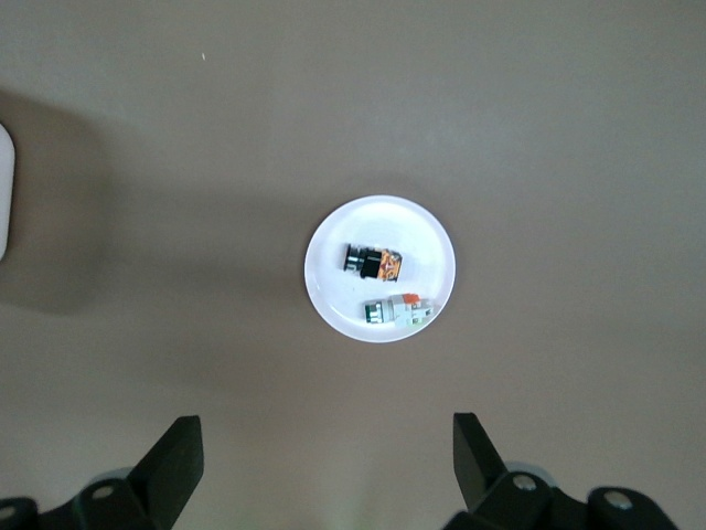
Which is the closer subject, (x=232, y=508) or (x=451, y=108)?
(x=451, y=108)

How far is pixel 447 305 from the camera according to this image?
1.811ft

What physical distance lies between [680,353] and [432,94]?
1.561 feet

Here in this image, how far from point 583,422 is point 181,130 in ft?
2.14

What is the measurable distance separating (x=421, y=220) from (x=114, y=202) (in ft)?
1.24

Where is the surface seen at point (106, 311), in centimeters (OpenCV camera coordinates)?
(-32.4, 5.9, 55.1)

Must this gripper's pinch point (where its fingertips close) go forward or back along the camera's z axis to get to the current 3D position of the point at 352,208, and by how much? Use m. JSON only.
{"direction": "forward", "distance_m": 0.350}

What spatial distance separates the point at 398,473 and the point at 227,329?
31.8 cm

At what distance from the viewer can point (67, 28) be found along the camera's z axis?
18.69 inches

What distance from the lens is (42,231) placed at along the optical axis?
20.74 inches

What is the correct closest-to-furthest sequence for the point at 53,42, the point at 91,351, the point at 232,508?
the point at 53,42, the point at 91,351, the point at 232,508

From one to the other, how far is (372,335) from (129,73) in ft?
1.39

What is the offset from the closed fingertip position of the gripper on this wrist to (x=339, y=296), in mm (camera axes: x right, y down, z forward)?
(-10, -22, 380)

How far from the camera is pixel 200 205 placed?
0.52m

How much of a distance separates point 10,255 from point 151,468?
569mm

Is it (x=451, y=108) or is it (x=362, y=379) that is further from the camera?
(x=362, y=379)

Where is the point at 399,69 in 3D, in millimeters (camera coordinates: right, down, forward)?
(51, -226, 487)

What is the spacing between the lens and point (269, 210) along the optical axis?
1.717ft

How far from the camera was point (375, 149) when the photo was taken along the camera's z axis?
1.664 ft

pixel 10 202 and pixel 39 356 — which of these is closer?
pixel 10 202

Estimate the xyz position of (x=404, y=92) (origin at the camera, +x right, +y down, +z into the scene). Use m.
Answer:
(0.056, -0.202, 0.492)

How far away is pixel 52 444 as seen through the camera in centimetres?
59.6

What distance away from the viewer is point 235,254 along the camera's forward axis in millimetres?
535

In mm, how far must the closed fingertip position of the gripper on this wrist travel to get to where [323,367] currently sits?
415

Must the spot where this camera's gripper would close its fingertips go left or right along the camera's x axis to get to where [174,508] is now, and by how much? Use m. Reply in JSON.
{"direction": "left", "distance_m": 0.044}

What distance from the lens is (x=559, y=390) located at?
58.1cm

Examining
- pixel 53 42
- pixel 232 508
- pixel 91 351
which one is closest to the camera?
pixel 53 42
